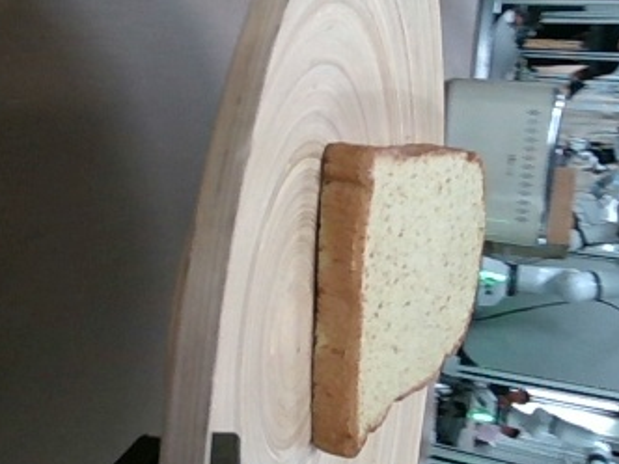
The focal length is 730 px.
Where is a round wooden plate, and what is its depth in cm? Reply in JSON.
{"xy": [340, 43], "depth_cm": 21.8}
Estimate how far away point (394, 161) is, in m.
0.226
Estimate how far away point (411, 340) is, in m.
0.253
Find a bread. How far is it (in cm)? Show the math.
Pixel: (401, 207)
Endpoints: (395, 399), (403, 146)
Apparent span = sqrt((403 - 395)^2 + (399 - 146)^2) = 253 px
Physical span ≈ 8.8 cm
Distance from the camera = focal length * physical span / apparent span = 730 * 8.8 / 253 = 25.4 cm
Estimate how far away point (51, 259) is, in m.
0.246
